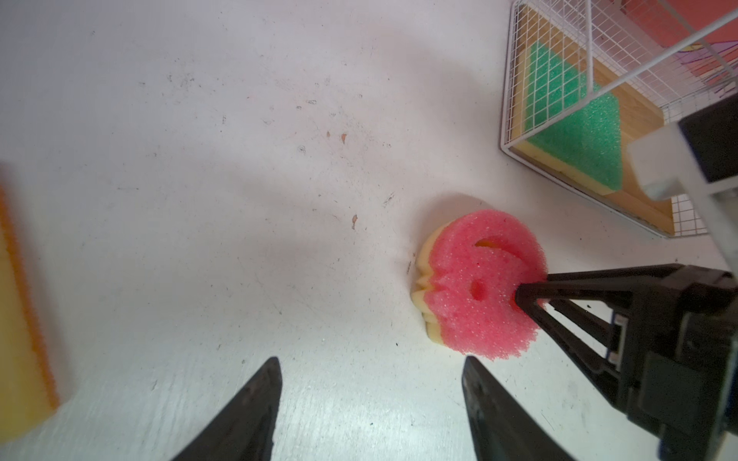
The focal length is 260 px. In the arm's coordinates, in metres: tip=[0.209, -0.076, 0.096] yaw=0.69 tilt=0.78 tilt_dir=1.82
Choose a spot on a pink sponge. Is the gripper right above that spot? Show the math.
Pink sponge: pixel (482, 255)
Spot straight below the gripper: (320, 334)
Offset right in the picture ≈ 0.109 m
Offset up in the picture ≈ 0.050 m
Picture right, in the arm's axes = (cos(yaw), sin(yaw)) = (cos(0.69), sin(0.69)) = (0.771, 0.637)
Picture up, in the arm's axes = (-sin(yaw), cos(yaw)) = (-0.637, 0.771)
Move = offset right × picture right + offset up × picture up = 0.109 × (0.771, 0.637) + 0.050 × (-0.637, 0.771) = (0.052, 0.108) m
New position = tip + move = (0.209, -0.076) + (0.052, 0.108) = (0.261, 0.032) m
Distance to move = √(0.052² + 0.108²) = 0.120 m
Lined up (within 0.02 m)? 0.120 ≥ 0.02, so no
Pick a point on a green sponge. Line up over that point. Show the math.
Green sponge: pixel (577, 146)
Spot straight below the gripper: (320, 334)
Offset right in the picture ≈ 0.246 m
Offset up in the picture ≈ 0.158 m
Picture right, in the arm's axes = (cos(yaw), sin(yaw)) = (cos(0.69), sin(0.69)) = (0.771, 0.637)
Picture up, in the arm's axes = (-sin(yaw), cos(yaw)) = (-0.637, 0.771)
Move = offset right × picture right + offset up × picture up = 0.246 × (0.771, 0.637) + 0.158 × (-0.637, 0.771) = (0.089, 0.279) m
New position = tip + move = (0.209, -0.076) + (0.089, 0.279) = (0.298, 0.203) m
Distance to move = √(0.089² + 0.279²) = 0.293 m
Lined up before the move (within 0.02 m)? 0.293 ≥ 0.02, so no
